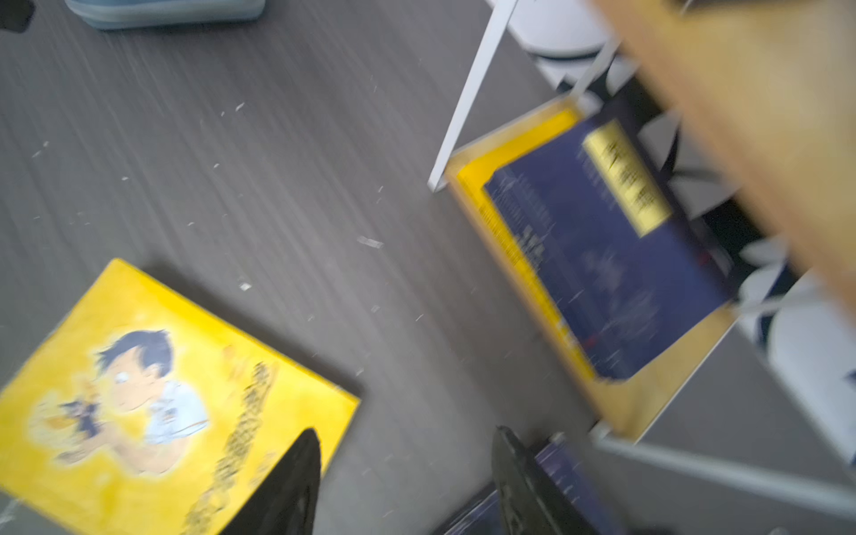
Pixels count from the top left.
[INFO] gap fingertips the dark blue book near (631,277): 9.5 inches.
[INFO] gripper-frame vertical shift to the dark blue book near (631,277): Down: 1.1 inches.
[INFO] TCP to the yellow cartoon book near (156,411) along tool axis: 3.7 inches.
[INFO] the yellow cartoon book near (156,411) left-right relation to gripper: Left.
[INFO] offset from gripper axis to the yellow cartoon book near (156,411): Left: 7.2 inches and down: 3.9 inches.
